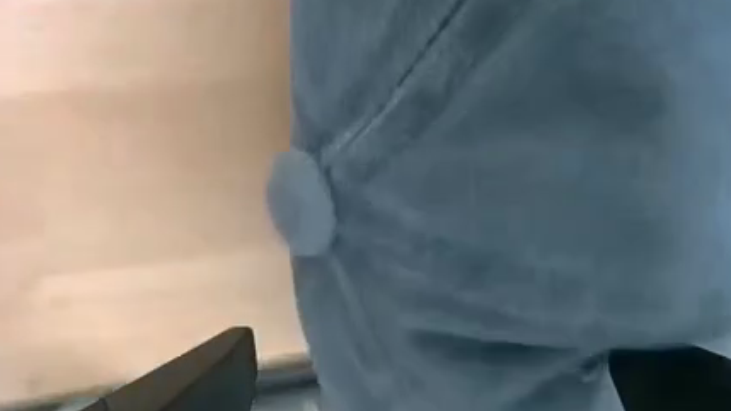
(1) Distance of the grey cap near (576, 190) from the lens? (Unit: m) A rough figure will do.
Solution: 0.08 m
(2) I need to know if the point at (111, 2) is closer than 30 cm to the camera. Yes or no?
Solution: yes
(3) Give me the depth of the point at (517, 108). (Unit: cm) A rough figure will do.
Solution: 8 cm
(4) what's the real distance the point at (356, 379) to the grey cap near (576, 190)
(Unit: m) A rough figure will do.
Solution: 0.06 m
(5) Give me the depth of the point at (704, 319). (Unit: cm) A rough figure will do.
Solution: 8 cm
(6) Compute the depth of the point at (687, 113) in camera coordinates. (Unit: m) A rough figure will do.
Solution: 0.07 m
